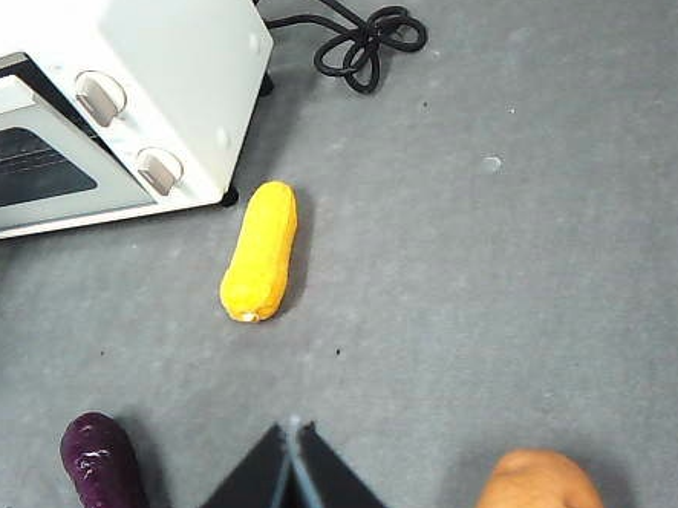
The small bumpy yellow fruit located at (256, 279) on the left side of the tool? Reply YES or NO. YES.
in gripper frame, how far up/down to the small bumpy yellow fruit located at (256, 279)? Down: 8.8cm.
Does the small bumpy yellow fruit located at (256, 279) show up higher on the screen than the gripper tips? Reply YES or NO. YES.
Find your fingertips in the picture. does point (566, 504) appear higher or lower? Lower.
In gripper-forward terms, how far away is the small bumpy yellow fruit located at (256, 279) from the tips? 35.2cm.
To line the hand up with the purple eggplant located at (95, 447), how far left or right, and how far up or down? Left: 13.5cm and down: 18.6cm.
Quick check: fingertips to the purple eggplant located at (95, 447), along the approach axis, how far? 28.6cm.
